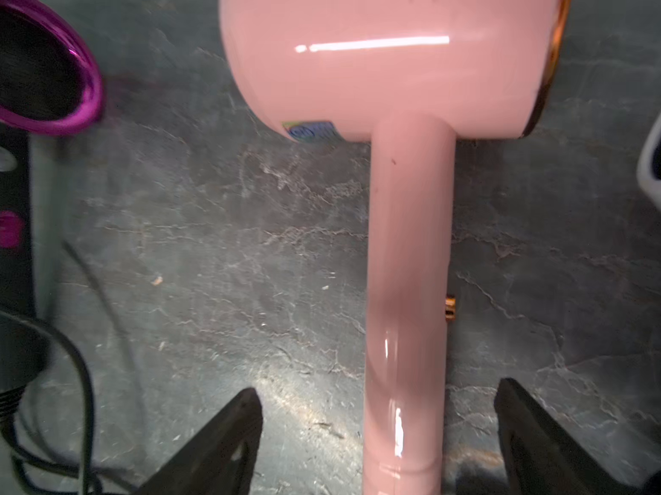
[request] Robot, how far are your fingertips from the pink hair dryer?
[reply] It's 0.101 m.
